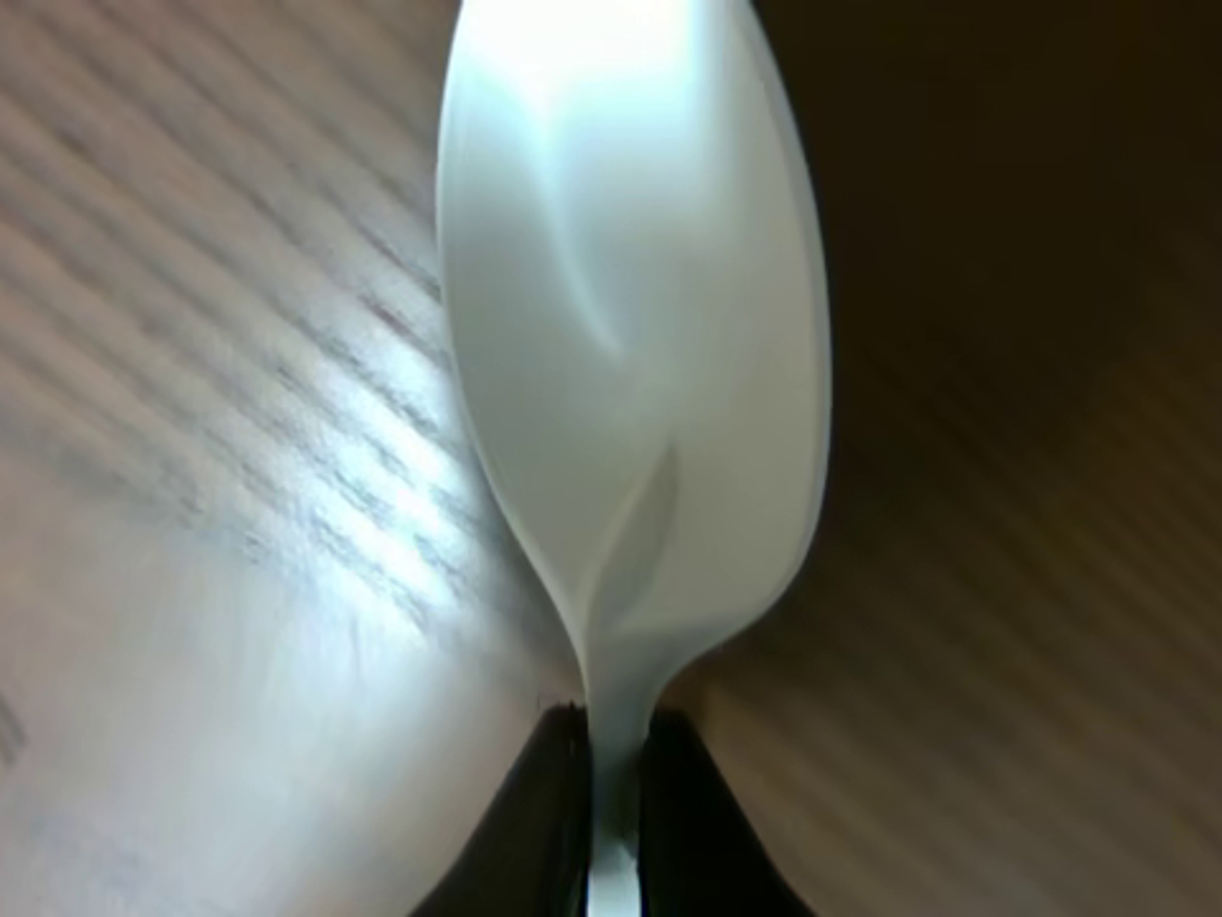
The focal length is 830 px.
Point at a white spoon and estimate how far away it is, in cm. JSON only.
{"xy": [627, 207], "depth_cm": 8.2}
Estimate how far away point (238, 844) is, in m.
0.131
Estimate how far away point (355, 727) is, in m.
0.120
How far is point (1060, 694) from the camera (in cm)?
11.4
